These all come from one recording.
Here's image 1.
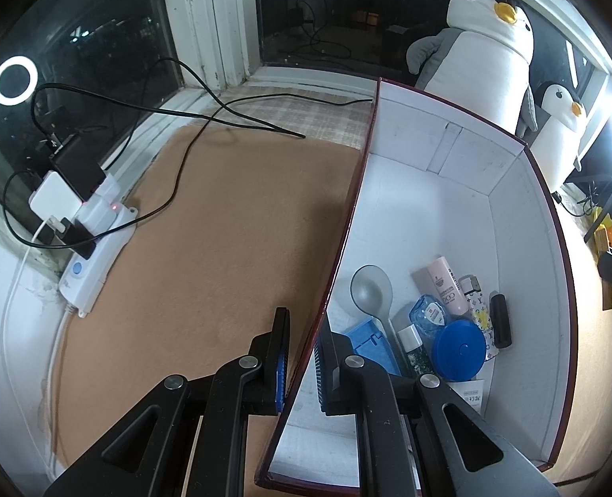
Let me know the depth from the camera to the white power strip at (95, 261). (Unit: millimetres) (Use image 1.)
177
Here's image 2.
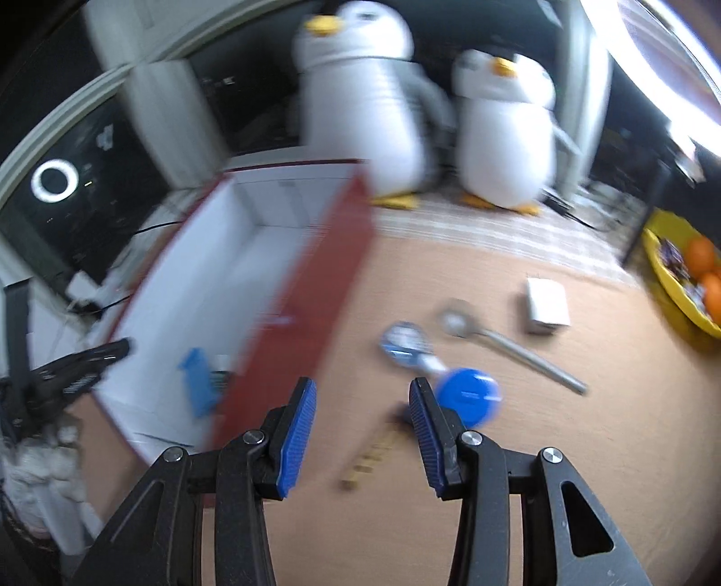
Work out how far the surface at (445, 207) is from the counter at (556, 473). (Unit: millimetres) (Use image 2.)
342
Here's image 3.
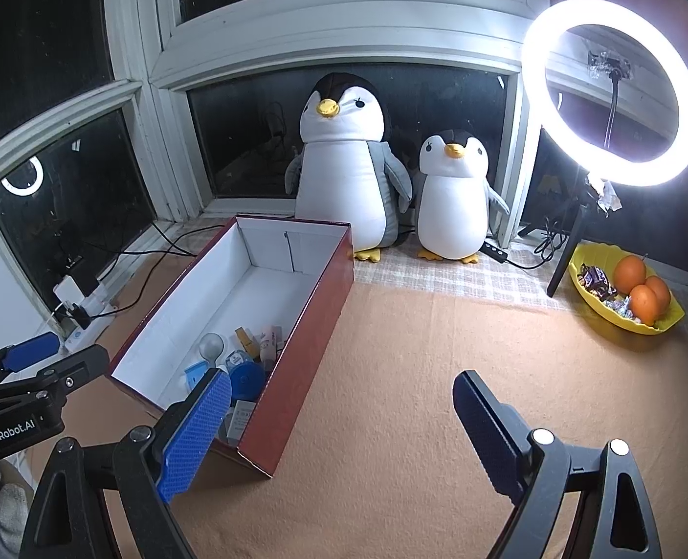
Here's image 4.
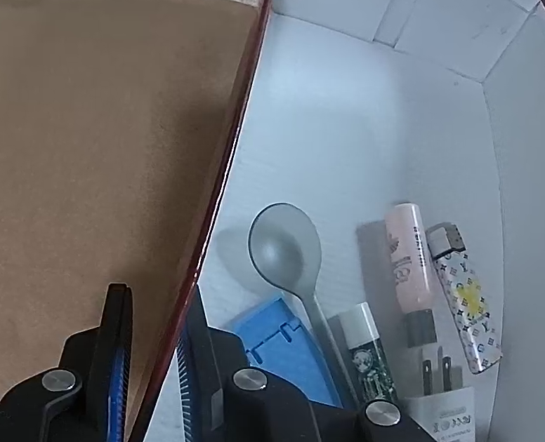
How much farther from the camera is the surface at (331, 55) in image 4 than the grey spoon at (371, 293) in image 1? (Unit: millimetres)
91
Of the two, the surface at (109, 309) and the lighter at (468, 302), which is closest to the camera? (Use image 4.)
surface at (109, 309)
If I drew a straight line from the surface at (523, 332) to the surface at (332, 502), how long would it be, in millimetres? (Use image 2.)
228
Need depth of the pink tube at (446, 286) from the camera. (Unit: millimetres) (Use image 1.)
186
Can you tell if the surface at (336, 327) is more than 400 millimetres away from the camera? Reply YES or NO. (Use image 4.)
NO
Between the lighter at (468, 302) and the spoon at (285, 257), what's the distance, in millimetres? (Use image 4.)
107
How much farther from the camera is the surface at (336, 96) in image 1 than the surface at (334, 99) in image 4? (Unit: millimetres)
93
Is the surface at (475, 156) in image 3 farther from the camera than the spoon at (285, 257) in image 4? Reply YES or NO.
YES
